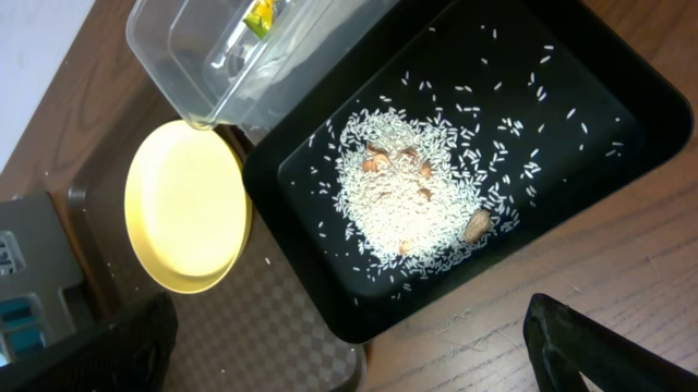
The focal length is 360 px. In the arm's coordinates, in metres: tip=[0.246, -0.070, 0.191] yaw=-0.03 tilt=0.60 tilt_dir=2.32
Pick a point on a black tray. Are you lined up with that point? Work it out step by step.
Black tray: pixel (597, 77)
Going straight down, the gripper lands at: (457, 236)
Error right in the picture ≈ 0.090 m
Error up in the picture ≈ 0.113 m
Picture right, in the arm's axes = (cos(yaw), sin(yaw)) = (cos(-0.03), sin(-0.03)) = (1.000, -0.030)
Picture up, in the arm's axes = (-sin(yaw), cos(yaw)) = (0.030, 1.000)
Move = error right × picture right + error up × picture up = 0.090 × (1.000, -0.030) + 0.113 × (0.030, 1.000) = (0.093, 0.110) m
Goal = tip + move = (0.246, -0.070) + (0.093, 0.110) = (0.339, 0.040) m
Distance to move = √(0.093² + 0.110²) = 0.144 m
Lined up (within 0.02 m)? 0.144 ≥ 0.02, so no
